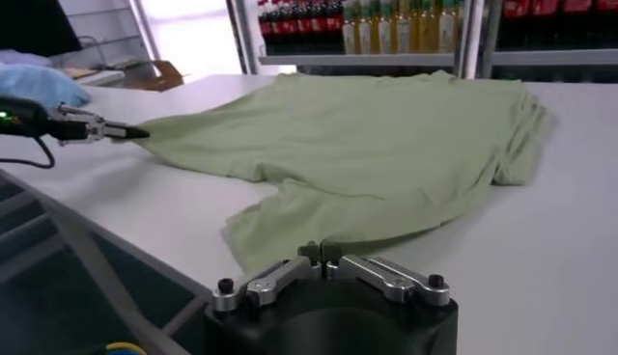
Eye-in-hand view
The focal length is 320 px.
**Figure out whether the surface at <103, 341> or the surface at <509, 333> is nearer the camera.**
the surface at <509, 333>

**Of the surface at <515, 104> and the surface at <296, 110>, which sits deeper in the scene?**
the surface at <296, 110>

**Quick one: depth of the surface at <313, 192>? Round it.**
0.34 m

